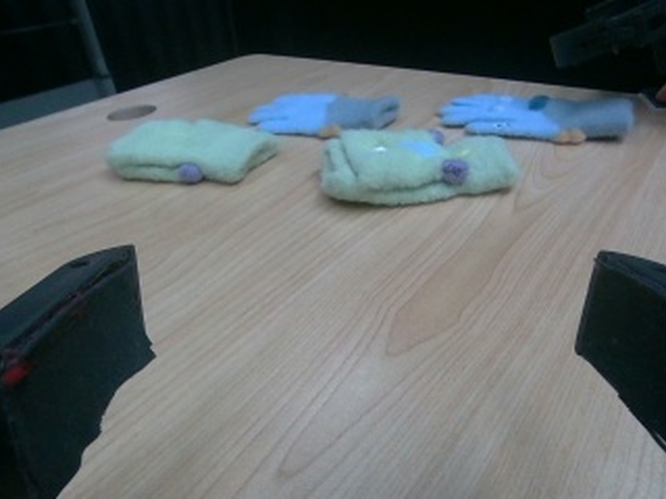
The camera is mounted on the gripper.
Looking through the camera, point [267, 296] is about 0.20 m away.
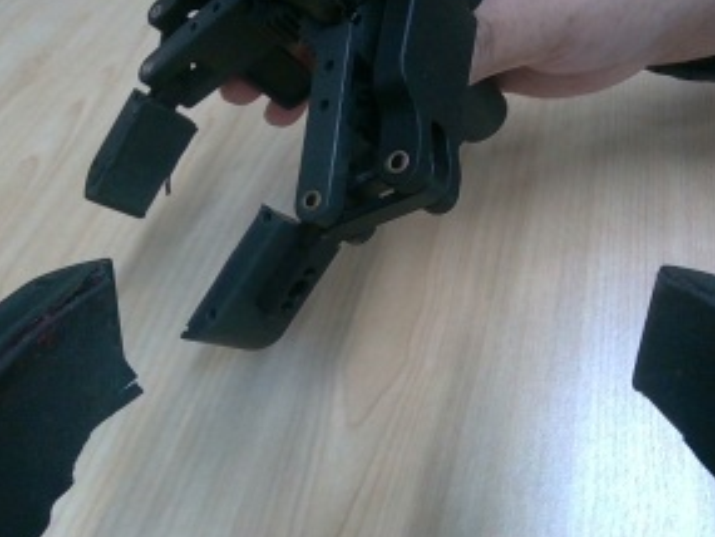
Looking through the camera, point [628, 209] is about 0.24 m away.
